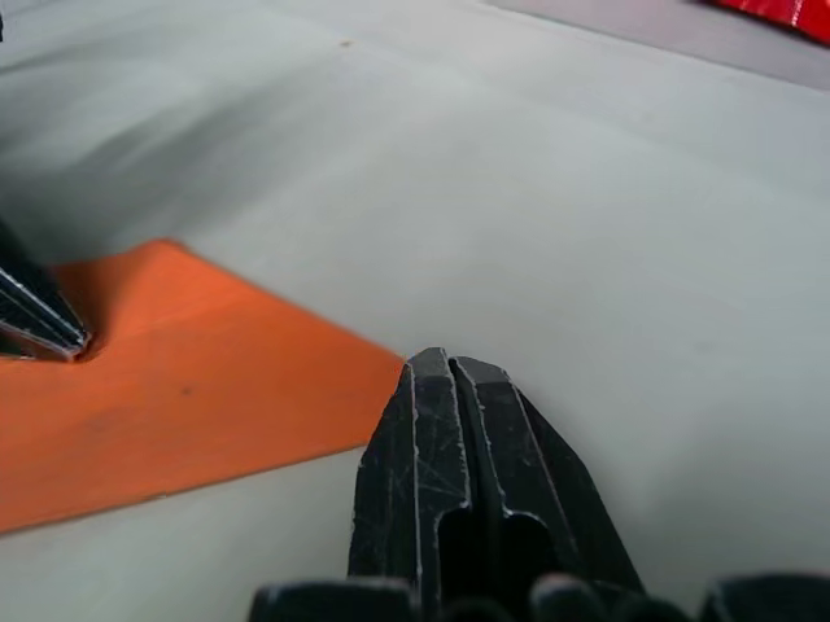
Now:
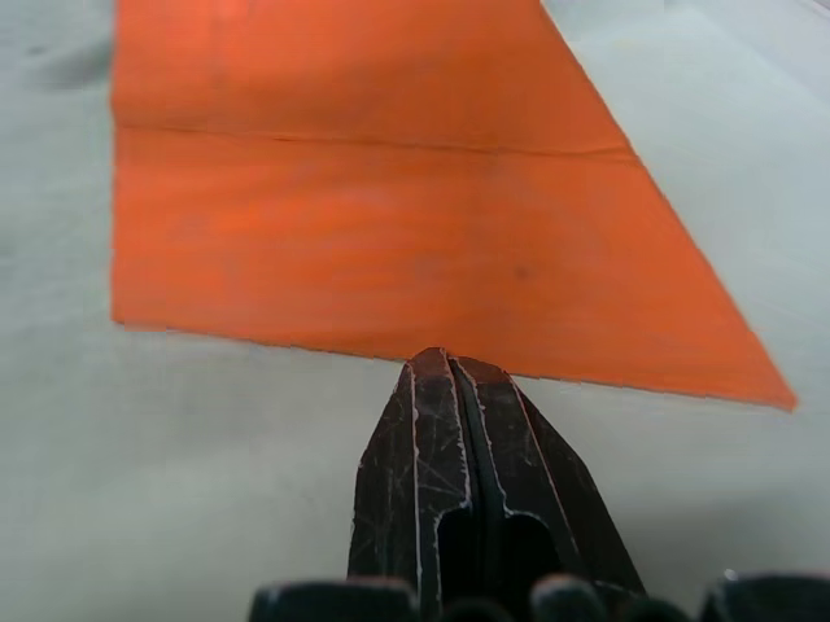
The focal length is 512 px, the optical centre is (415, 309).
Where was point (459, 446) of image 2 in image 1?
on the gripper
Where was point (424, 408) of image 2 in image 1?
on the gripper
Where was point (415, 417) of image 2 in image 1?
on the gripper
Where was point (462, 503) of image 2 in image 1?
on the gripper
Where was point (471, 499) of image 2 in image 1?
on the gripper
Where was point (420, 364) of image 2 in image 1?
on the gripper
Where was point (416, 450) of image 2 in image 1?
on the gripper
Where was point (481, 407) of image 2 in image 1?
on the gripper
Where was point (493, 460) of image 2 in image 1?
on the gripper
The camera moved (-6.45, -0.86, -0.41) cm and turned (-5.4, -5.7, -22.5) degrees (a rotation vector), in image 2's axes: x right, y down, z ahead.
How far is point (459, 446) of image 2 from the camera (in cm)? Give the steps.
In image 1: it moves with the camera, so can't triangulate
Estimated depth ≈ 6.5 cm
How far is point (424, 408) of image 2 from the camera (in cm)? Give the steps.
In image 1: it moves with the camera, so can't triangulate
Estimated depth ≈ 7.0 cm
